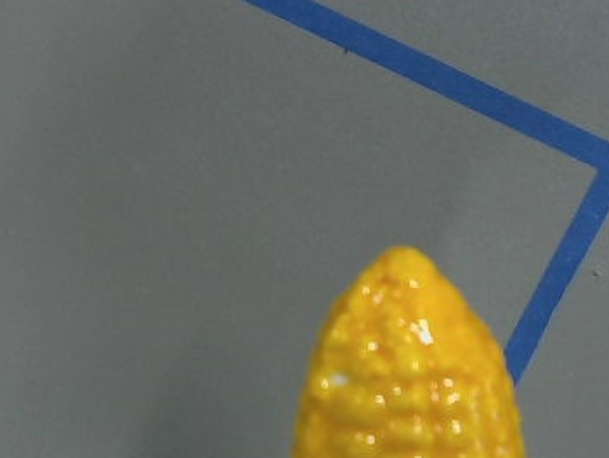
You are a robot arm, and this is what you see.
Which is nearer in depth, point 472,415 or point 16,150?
point 472,415
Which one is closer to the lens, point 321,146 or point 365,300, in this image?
point 365,300
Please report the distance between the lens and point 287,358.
about 29.6 cm
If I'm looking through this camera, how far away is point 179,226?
about 29.2 cm
